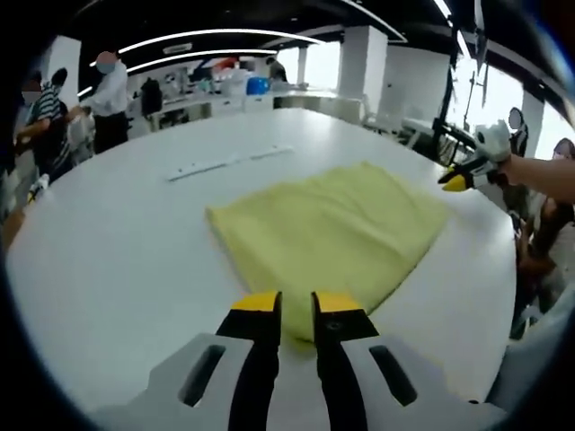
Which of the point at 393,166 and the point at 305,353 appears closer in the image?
the point at 305,353

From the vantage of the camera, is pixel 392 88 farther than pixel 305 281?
Yes

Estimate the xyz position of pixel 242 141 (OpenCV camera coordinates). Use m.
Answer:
(-0.144, -0.192, 0.481)

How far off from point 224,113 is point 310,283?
2.248 meters

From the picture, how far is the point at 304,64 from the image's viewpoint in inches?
170.15

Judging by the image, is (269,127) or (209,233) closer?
(209,233)

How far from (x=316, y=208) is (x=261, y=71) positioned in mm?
5872

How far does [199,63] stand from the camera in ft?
12.463

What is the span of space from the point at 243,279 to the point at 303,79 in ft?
19.599

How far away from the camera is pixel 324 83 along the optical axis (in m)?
4.212

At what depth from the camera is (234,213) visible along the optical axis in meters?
0.241

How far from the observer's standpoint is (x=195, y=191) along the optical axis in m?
0.284

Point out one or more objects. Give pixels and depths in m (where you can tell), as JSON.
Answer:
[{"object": "yellow garment", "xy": [328, 229], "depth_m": 0.227}, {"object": "white counter", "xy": [117, 260]}]

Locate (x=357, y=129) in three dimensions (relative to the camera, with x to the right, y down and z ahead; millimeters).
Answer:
(249, -331, 690)

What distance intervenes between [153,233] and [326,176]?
296mm

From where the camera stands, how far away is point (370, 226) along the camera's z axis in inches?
9.23

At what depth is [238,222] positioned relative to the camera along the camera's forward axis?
0.227 metres

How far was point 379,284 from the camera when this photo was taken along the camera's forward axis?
6.71 inches
